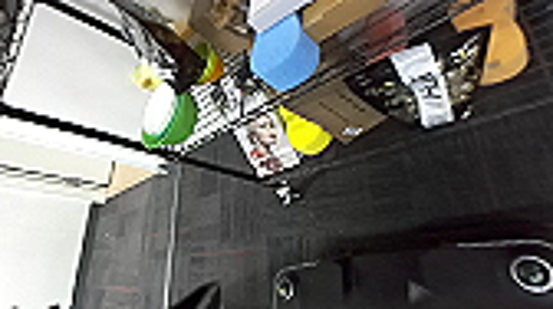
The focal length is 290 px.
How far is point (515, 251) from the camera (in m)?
0.50
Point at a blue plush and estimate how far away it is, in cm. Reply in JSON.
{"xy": [284, 50], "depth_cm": 46.2}
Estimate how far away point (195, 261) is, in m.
1.62
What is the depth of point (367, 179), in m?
1.02
